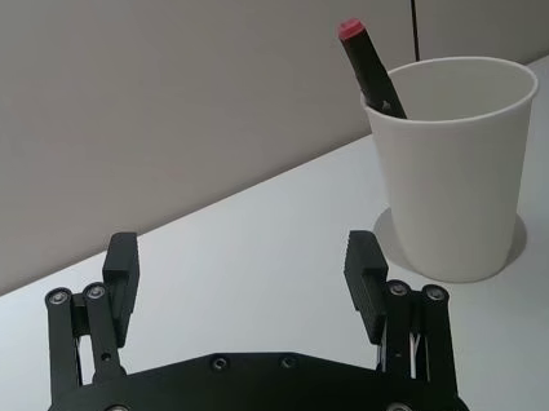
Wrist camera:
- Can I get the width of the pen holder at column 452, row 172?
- 0.07 meters
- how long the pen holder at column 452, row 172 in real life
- 0.13 meters
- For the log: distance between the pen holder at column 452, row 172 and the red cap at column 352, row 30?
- 0.09 meters
